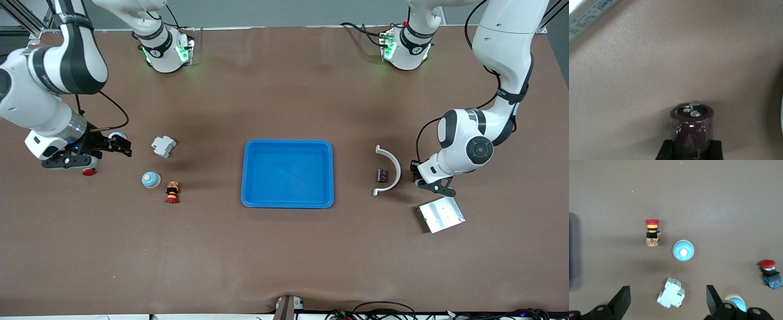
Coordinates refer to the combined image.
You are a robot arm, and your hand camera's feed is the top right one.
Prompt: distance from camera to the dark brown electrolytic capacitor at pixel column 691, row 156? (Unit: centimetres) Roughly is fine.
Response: That's 14 centimetres.

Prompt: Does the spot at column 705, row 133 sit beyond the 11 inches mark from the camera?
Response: no

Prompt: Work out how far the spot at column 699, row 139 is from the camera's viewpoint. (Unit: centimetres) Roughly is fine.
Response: Looks like 14 centimetres.

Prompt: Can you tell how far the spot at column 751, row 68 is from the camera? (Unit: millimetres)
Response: It's about 149 millimetres away.

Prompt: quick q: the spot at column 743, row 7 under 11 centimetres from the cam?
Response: no

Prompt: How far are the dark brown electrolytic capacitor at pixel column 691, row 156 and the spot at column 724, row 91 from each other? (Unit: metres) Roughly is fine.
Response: 0.05 metres

